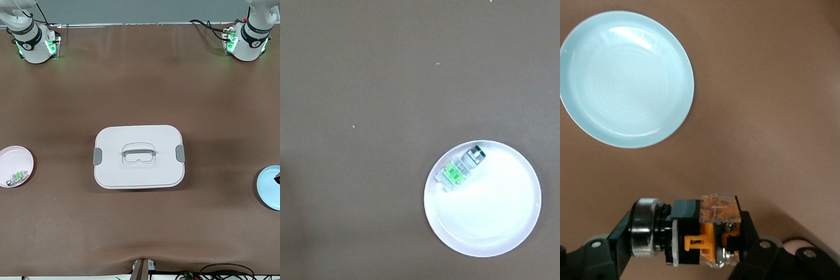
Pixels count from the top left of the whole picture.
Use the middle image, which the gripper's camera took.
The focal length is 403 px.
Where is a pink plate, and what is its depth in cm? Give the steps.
Position in the image: (491, 218)
Edges: (423, 199), (541, 199)
Size in the image = 541 − 423 = 118 px
Actual size ≈ 18.7 cm
Depth = focal length × actual size / size in the image = 403 × 18.7 / 118 = 63.9 cm
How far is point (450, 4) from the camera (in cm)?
62.6
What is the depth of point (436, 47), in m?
0.632
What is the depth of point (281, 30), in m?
0.634
